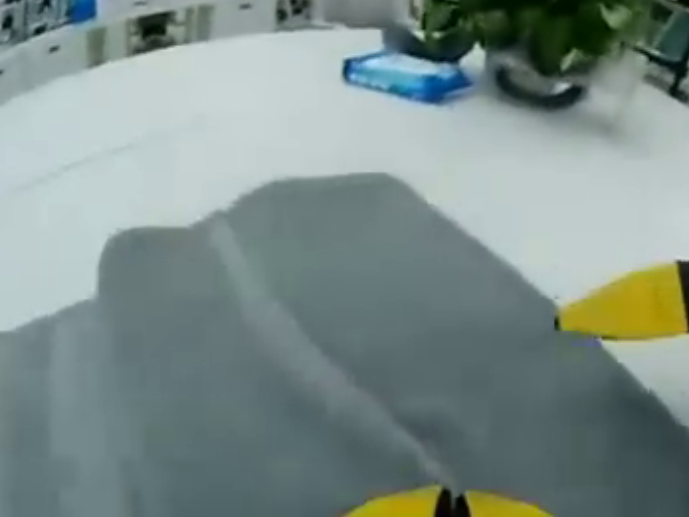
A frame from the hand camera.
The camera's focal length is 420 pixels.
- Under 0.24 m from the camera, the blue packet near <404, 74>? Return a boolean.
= False
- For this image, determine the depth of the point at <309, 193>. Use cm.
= 34
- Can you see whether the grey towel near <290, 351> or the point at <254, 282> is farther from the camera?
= point at <254, 282>
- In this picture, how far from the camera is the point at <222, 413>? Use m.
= 0.18
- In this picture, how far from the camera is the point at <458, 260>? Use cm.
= 28
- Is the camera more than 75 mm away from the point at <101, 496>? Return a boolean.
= True
